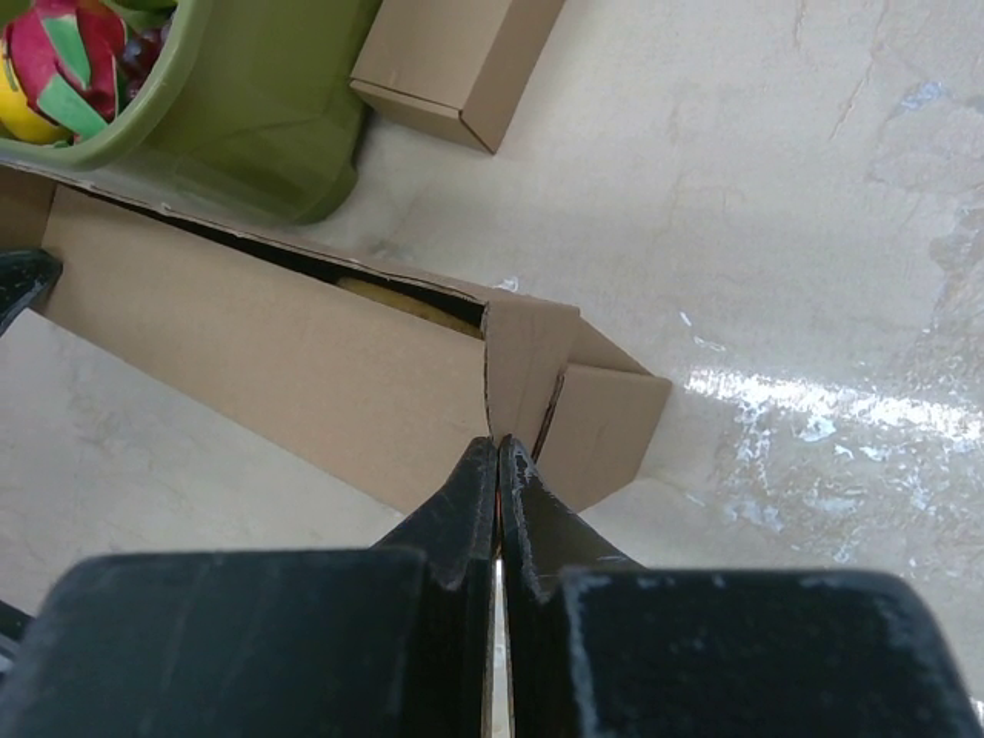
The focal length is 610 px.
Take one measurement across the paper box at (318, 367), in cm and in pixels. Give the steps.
Real size ≈ 29.6 cm
Endpoints: (47, 301), (646, 447)
Size in pixels = √((646 - 47)² + (447 - 301)²) = 617 px
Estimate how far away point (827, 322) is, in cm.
31.0
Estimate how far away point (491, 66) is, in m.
0.353
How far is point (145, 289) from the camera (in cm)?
24.4
